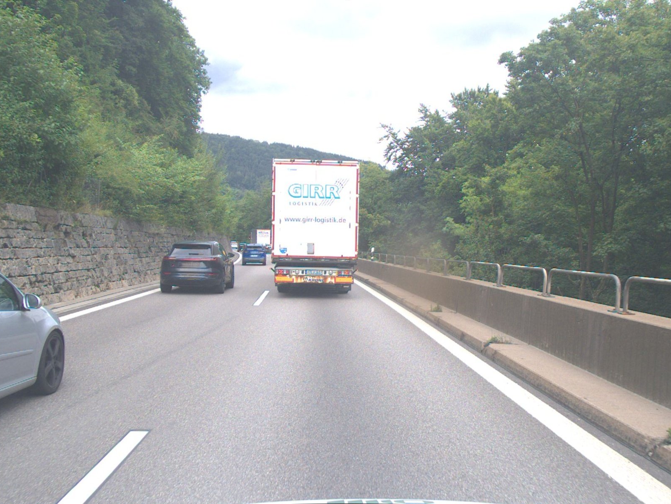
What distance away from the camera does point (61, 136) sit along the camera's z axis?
54.4ft

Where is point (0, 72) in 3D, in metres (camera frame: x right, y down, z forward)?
(-7.76, -3.97, 15.79)

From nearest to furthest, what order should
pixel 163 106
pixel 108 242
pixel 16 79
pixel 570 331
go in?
pixel 570 331 < pixel 16 79 < pixel 108 242 < pixel 163 106

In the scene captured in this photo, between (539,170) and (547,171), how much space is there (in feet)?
6.90

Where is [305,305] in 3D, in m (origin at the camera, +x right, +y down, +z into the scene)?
(-0.79, 1.34, 17.92)

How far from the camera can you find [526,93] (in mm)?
22852

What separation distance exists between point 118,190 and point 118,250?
2.04 m

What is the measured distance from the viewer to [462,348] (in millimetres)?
10536

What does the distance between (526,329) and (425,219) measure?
48638 millimetres

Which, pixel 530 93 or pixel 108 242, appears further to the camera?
pixel 108 242

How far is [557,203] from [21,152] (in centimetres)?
2065

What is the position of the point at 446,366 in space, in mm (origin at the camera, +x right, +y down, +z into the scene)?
(1473, 1447, 8976)

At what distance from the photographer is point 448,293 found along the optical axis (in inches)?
645

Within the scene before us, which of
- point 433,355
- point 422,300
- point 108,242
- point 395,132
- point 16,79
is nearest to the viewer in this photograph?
point 433,355

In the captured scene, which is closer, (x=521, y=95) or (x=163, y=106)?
(x=521, y=95)

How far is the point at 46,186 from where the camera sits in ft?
56.3

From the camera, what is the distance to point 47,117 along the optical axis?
16893 millimetres

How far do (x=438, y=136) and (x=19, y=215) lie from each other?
46.9 m

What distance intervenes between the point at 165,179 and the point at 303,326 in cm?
1716

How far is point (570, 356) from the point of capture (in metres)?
8.65

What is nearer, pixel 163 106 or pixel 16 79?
pixel 16 79

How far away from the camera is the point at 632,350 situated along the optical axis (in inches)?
275

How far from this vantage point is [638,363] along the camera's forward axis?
683cm
